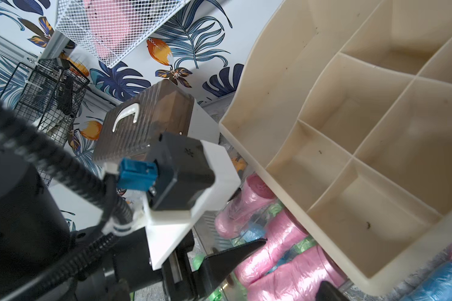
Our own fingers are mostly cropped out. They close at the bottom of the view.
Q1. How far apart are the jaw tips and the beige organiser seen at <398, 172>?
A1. Approximately 5.7 inches

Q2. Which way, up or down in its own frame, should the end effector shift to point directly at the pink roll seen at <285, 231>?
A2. Down

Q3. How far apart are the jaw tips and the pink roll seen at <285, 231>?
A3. Approximately 5.5 inches

